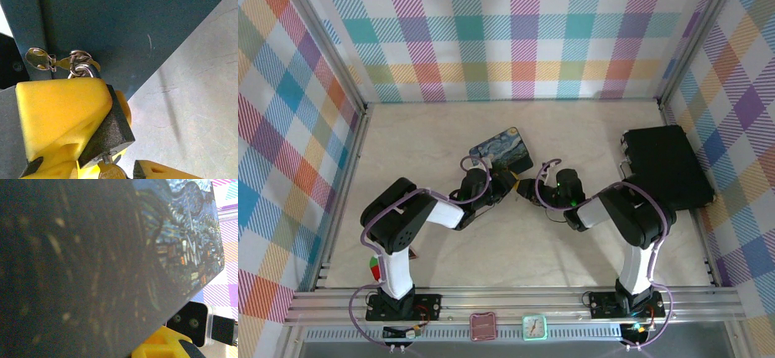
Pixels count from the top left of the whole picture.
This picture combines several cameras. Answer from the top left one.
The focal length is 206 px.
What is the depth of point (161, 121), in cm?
15.7
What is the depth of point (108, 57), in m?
0.114
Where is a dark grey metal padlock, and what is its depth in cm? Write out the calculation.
Location: (115, 133)
Edges: (98, 127), (133, 141)
Apparent size = √((133 − 98)² + (141 − 127)²) = 38 px
Actual size ≈ 1.5 cm
Distance from the camera = focal length × actual size ÷ apparent size = 206 × 1.5 ÷ 38 = 8.1 cm
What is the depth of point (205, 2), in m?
0.085
